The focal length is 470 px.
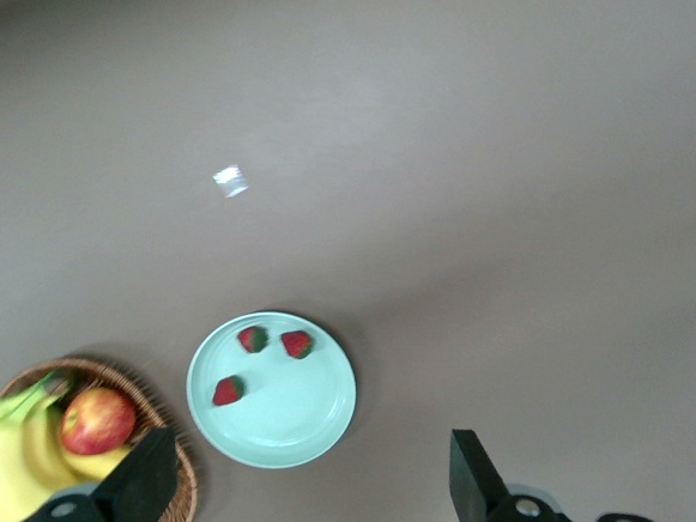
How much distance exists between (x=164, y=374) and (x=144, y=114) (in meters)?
0.307

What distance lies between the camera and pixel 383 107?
19.97 inches

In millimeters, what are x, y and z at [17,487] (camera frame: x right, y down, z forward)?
(-342, 235, 472)

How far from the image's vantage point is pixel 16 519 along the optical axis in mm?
479

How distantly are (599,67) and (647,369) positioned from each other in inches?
14.05

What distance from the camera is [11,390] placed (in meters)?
0.532

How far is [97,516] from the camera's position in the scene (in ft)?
0.328

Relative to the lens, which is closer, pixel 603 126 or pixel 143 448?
pixel 143 448

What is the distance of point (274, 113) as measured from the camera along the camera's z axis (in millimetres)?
509

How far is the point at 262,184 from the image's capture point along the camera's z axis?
52.4 centimetres

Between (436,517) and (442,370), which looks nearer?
(442,370)

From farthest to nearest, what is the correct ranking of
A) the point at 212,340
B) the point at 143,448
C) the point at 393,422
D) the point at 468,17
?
1. the point at 393,422
2. the point at 212,340
3. the point at 468,17
4. the point at 143,448

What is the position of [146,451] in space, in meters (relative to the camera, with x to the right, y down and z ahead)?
(-0.057, 0.054, 0.129)

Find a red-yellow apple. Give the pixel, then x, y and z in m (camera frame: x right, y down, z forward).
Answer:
(100, 419), at (-0.275, 0.176, 0.508)

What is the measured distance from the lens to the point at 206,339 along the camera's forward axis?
1.755ft

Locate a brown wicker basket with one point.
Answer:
(181, 479)

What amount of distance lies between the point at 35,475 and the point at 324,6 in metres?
0.588

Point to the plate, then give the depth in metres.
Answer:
(303, 414), 0.567 metres

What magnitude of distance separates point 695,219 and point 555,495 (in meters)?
0.376

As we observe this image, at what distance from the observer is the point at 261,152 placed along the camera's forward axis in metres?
0.517
